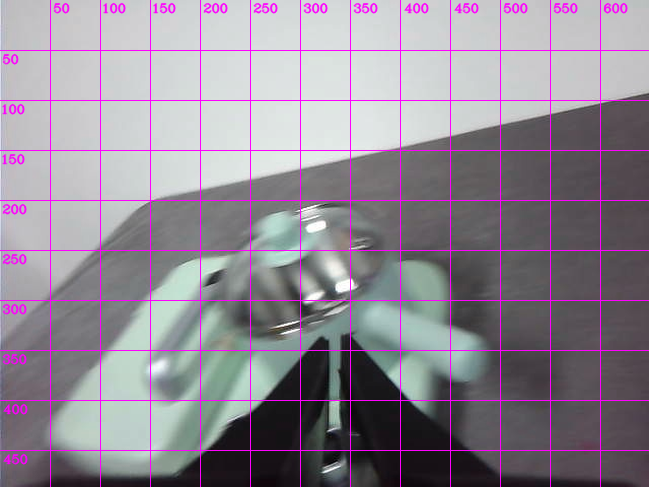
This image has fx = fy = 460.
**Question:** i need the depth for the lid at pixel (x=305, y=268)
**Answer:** About 36.2cm

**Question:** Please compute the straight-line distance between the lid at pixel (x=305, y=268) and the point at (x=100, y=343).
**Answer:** About 47.0cm

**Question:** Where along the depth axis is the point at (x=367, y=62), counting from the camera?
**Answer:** About 73.3cm

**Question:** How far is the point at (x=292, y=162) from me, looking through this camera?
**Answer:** About 90.5cm

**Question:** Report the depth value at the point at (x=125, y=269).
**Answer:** About 85.2cm

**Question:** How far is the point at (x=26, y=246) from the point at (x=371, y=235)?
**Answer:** About 133.7cm

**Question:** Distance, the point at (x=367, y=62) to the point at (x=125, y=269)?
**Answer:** About 56.8cm

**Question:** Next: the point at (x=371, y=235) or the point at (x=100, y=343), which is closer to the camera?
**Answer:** The point at (x=371, y=235)

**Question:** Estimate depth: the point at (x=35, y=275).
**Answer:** About 131.1cm

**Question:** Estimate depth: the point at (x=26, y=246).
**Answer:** About 133.9cm

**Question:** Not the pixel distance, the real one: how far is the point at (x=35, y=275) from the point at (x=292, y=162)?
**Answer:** About 90.4cm

